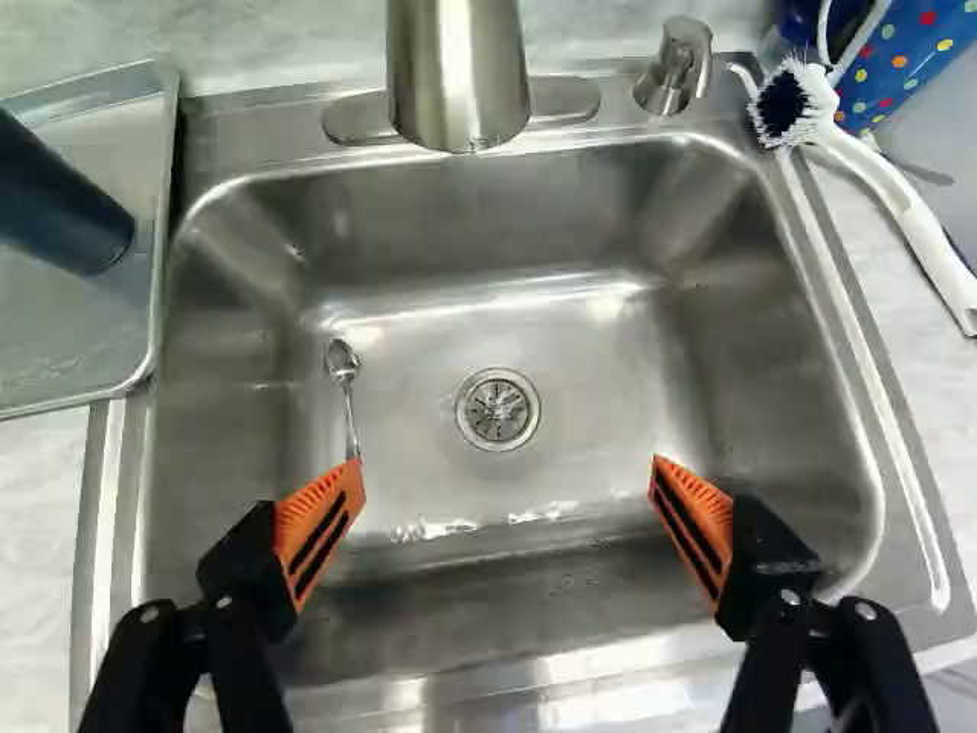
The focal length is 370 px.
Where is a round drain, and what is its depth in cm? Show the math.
Location: (498, 411)
Edge pixels: (455, 410), (539, 410)
Apparent span = 539 − 455 = 84 px
Real span ≈ 11.2 cm
Depth = focal length × real span / apparent span = 370 × 11.2 / 84 = 49.3 cm
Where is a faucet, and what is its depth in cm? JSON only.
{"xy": [457, 69], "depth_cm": 11.8}
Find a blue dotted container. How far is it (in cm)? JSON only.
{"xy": [904, 63], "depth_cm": 27.2}
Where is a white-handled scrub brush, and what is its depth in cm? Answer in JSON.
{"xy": [793, 106], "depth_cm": 30.5}
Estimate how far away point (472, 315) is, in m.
0.513
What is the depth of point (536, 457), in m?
0.474
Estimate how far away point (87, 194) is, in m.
0.263
